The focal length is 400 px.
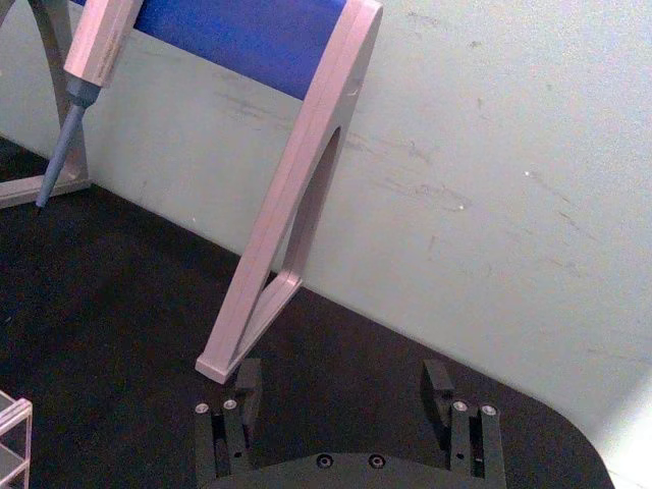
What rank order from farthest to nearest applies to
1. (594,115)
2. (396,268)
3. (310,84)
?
(396,268) → (594,115) → (310,84)

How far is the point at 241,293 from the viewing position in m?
0.28

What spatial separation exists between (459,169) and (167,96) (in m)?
0.31

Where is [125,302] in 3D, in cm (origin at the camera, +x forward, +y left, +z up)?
(33.7, 16.7, -4.8)

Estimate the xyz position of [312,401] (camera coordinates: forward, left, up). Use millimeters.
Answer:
(314, 9, -123)

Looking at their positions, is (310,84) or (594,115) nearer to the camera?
(310,84)

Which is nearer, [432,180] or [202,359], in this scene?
[202,359]

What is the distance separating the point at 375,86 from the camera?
36.9 cm

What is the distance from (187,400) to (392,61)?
12.77 inches

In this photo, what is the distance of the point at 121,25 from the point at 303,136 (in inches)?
5.61

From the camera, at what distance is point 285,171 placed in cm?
26.5

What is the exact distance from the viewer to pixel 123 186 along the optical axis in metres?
0.48

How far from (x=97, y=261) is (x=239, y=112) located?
0.20 m

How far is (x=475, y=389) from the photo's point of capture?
1.316 ft

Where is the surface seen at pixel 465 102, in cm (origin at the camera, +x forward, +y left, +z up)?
(35.3, -12.5, 12.6)

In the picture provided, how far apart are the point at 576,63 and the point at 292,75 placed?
23.6 cm

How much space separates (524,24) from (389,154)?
0.490 ft

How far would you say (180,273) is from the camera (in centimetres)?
39.7

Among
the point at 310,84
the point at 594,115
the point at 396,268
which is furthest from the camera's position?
the point at 396,268

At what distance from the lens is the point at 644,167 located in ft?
1.09

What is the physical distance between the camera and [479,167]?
0.37 meters

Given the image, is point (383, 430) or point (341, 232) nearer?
point (383, 430)

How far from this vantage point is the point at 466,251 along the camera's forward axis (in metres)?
0.40
